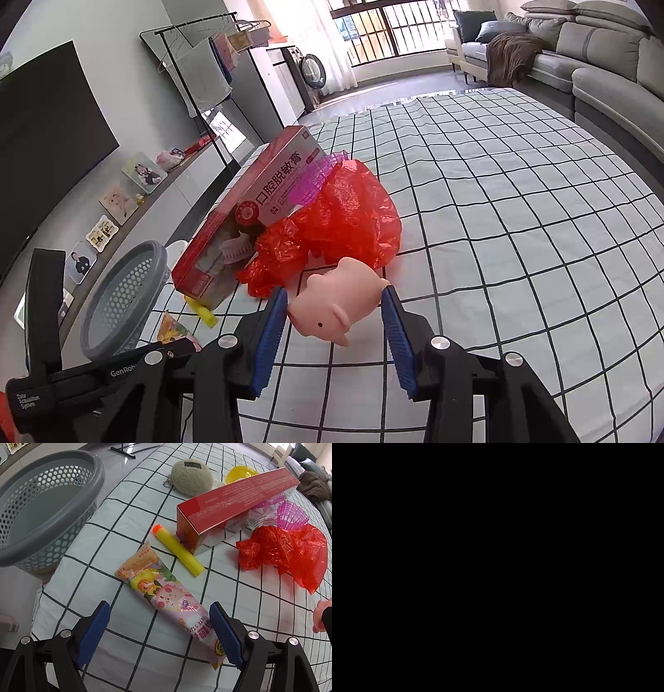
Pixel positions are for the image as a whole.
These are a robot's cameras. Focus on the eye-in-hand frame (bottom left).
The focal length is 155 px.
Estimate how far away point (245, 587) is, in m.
0.160
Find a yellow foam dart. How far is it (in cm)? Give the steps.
Pixel: (177, 550)
Endpoints: (155, 526), (201, 573)
Size in the image = √((201 − 155)² + (573 − 526)²) = 66 px
True size ≈ 7.0 cm
Distance from the camera = focal length × true size ÷ size in the image = 155 × 7.0 ÷ 66 = 16.4 cm
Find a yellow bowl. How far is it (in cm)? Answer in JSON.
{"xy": [240, 473], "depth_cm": 19.1}
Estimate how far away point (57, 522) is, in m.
0.141
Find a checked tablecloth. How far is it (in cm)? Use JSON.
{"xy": [134, 502], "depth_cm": 18.9}
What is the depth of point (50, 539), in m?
0.142
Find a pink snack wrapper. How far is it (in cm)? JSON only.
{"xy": [162, 598], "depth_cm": 12.0}
